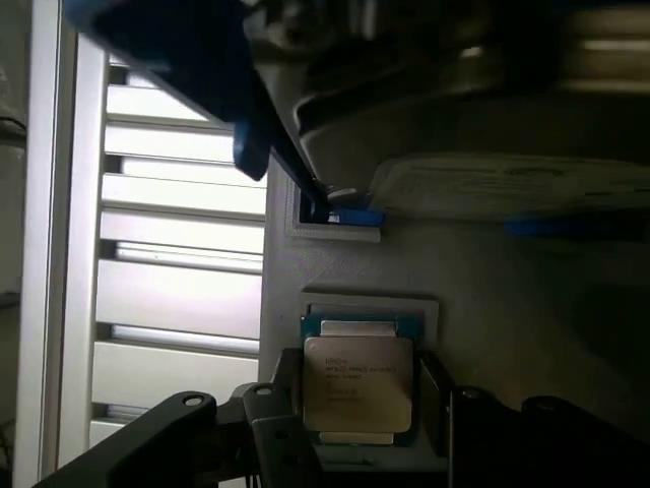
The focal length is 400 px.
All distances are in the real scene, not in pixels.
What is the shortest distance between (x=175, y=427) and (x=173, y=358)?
10.9 centimetres

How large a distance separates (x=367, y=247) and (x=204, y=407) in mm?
97

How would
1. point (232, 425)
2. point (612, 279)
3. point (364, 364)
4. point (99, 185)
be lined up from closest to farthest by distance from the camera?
point (232, 425) < point (364, 364) < point (612, 279) < point (99, 185)

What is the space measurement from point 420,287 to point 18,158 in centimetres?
20.2

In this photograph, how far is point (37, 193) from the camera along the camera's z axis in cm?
18.7

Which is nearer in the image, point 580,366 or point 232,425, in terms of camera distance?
point 232,425

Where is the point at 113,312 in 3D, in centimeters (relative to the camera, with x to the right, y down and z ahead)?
(-10.1, 3.1, 19.0)

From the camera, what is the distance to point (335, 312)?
0.533 ft

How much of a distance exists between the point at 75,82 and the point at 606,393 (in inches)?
10.94

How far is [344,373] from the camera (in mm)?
140

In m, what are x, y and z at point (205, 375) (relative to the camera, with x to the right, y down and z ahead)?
(-0.056, 0.060, 0.188)

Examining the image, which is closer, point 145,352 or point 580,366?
point 580,366

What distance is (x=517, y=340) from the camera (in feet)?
0.558

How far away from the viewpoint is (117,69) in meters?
0.185

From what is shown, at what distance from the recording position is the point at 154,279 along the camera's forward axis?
188 millimetres

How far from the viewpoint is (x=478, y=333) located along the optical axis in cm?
17.1

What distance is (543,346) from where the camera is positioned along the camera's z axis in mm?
170
